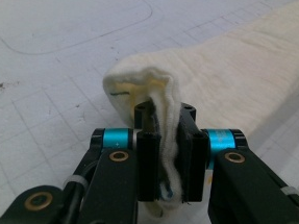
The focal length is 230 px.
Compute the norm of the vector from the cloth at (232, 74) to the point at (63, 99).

11 cm or so.

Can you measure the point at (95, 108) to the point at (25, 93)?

They're about 5 cm apart.

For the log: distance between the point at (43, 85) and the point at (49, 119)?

~3 cm

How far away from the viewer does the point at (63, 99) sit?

15 cm or so.

